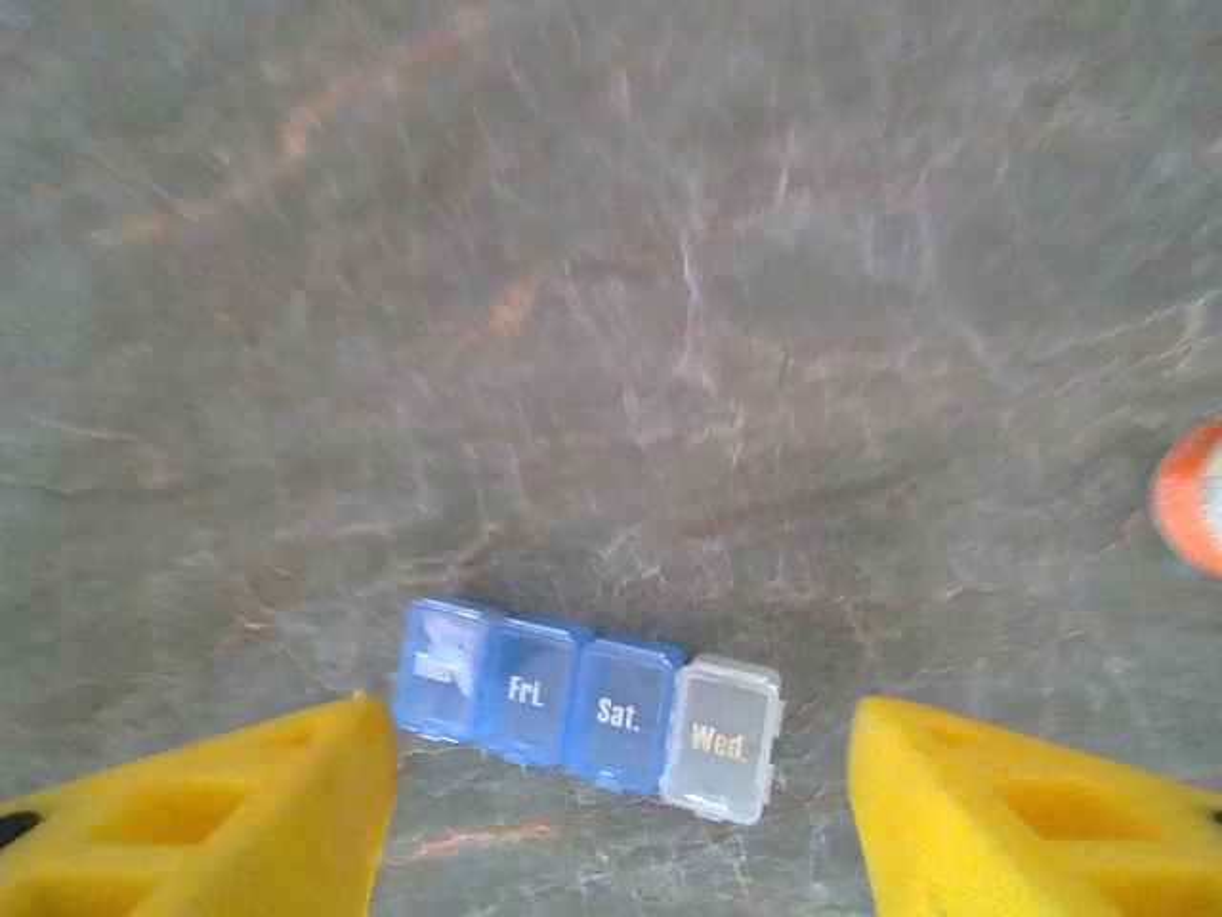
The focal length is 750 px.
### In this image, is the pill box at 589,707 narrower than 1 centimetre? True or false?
False.

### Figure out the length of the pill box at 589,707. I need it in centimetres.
I make the pill box at 589,707 about 4 centimetres.

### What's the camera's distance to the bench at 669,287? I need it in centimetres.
Approximately 24 centimetres.

